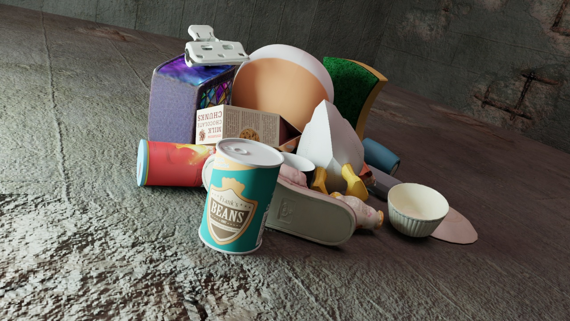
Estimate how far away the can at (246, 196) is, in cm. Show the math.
Edge pixels: (252, 140), (228, 253)
Actual size ≈ 17.3 cm
Size in pixels = √((252 − 228)² + (253 − 140)²) = 116 px
Focal length ≈ 410 px
Distance from the camera = focal length × actual size / size in pixels = 410 × 17.3 / 116 = 61.1 cm
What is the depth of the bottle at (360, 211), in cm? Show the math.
Edge pixels: (329, 194), (382, 224)
Actual size ≈ 11.1 cm
Size in pixels = √((382 − 329)² + (224 − 194)²) = 61 px
Distance from the camera = focal length × actual size / size in pixels = 410 × 11.1 / 61 = 74.6 cm
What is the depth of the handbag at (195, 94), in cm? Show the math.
Edge pixels: (183, 54), (183, 143)
Actual size ≈ 20.3 cm
Size in pixels = 143 − 54 = 89 px
Distance from the camera = focal length × actual size / size in pixels = 410 × 20.3 / 89 = 93.5 cm
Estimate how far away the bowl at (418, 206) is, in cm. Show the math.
Edge pixels: (388, 209), (449, 209)
Actual size ≈ 12.0 cm
Size in pixels = 449 − 388 = 61 px
Distance from the camera = focal length × actual size / size in pixels = 410 × 12.0 / 61 = 80.7 cm
